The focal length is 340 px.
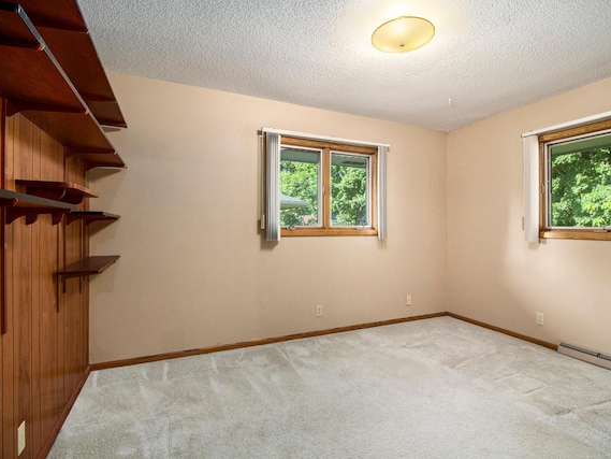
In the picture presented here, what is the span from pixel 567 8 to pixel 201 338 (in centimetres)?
363

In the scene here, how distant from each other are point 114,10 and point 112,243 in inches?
67.7

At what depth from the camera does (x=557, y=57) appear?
2.44 meters

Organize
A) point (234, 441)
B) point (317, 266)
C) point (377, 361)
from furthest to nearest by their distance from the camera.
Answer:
1. point (317, 266)
2. point (377, 361)
3. point (234, 441)

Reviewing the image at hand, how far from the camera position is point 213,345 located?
3.20 meters

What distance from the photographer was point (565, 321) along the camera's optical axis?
309 centimetres

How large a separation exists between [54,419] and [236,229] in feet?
6.20

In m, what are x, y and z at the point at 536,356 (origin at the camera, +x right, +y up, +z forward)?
(2.11, -1.16, 2.98)

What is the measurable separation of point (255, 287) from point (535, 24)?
3013 mm

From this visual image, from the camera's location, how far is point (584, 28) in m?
2.08

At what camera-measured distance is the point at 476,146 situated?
158 inches

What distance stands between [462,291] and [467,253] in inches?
20.0

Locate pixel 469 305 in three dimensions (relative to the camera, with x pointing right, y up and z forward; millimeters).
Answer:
(2059, -953, 4107)

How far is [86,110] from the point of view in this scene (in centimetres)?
157

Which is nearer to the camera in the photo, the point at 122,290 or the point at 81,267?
the point at 81,267

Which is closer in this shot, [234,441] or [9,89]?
[9,89]

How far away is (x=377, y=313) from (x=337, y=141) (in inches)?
81.5

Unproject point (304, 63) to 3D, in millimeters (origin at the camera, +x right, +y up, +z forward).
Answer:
(-3, 1311, 2663)

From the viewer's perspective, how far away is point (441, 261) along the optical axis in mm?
4410

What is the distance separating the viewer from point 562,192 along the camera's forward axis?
3.22 metres

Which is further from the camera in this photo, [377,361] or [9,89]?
[377,361]

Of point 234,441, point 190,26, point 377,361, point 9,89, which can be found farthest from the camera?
point 377,361

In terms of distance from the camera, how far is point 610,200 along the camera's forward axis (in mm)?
2818
